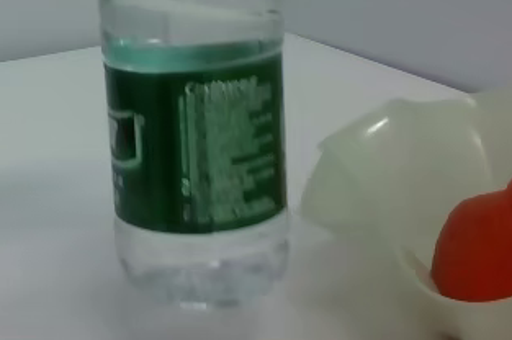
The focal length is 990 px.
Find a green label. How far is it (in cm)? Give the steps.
Position in the image: (193, 136)
Edge pixels: (112, 152), (282, 141)
Size in the image = √((282 − 112)² + (152 − 141)²) = 170 px
True size ≈ 5.4 cm
Depth = focal length × true size / size in the image = 990 × 5.4 / 170 = 31.4 cm
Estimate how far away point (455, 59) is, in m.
0.669
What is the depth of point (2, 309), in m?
0.406
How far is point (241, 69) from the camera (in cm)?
30.1
